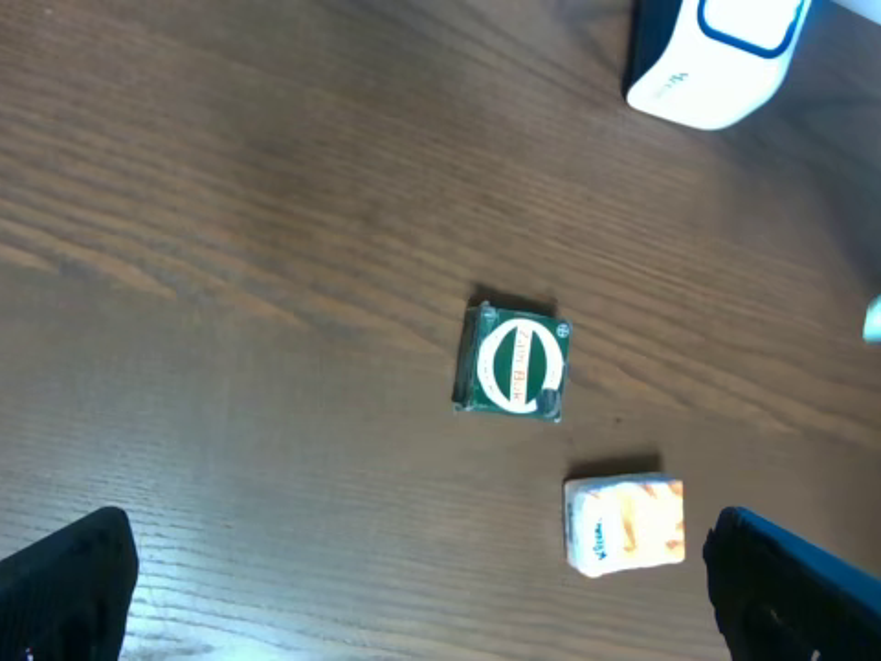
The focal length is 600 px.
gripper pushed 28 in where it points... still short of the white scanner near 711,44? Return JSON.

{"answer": false}

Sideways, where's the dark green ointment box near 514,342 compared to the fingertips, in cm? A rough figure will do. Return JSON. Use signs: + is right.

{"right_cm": 6}

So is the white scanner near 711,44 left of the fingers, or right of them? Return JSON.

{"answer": "right"}

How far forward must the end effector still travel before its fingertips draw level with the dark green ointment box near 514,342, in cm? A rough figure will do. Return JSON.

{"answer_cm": 25}

